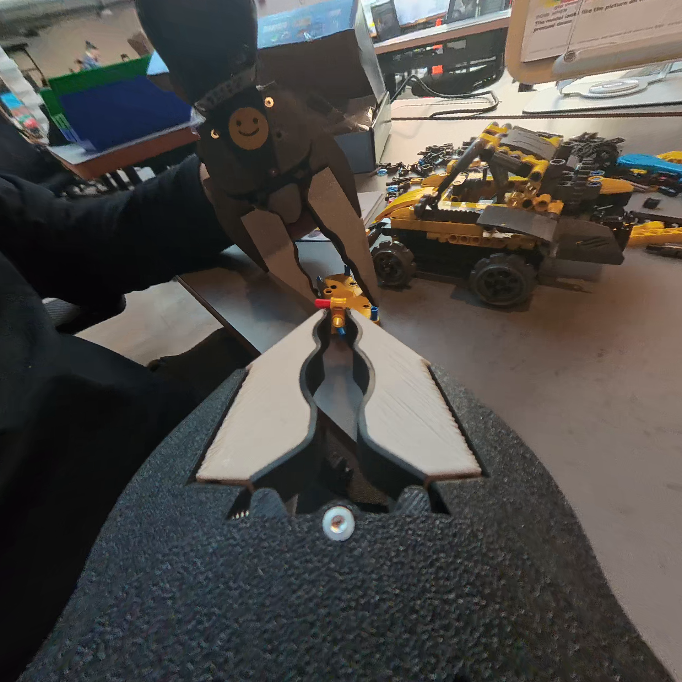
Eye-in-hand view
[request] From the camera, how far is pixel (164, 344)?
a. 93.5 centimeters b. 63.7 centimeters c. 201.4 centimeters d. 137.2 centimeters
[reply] d.
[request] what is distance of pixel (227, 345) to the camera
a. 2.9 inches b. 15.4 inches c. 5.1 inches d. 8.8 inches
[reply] b.
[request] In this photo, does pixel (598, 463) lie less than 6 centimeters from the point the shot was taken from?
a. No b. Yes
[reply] a.
